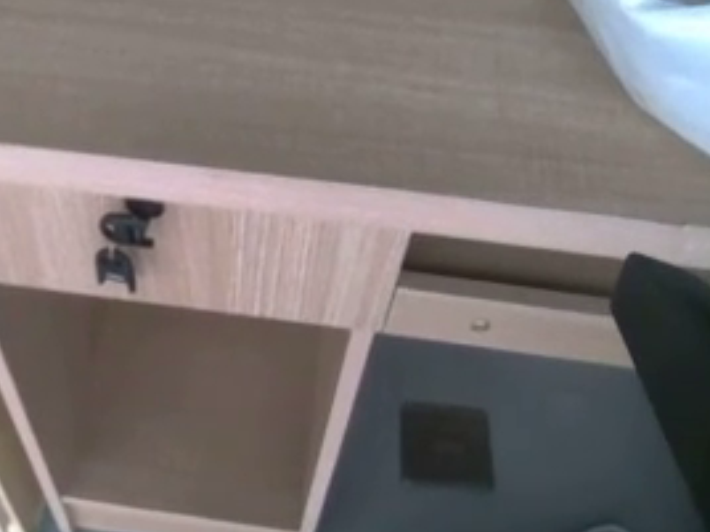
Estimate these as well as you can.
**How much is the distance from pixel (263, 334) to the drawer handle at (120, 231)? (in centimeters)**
roughly 60.3 cm

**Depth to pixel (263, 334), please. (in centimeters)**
roughly 104.1 cm

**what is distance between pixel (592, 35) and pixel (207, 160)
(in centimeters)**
roughly 20.4 cm

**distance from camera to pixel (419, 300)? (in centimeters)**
roughly 52.3 cm

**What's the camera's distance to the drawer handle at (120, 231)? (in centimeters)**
roughly 44.7 cm

